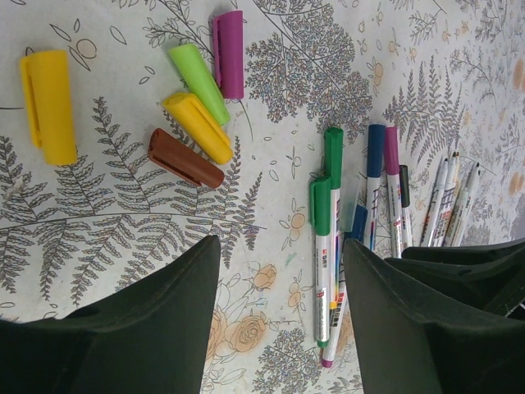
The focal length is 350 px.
Given the purple cap @ (x=392, y=131) and the yellow cap @ (x=44, y=65), the farther one from the lens is the purple cap.
Along the camera's viewing axis, the green cap @ (x=334, y=133) is 236 millimetres out.
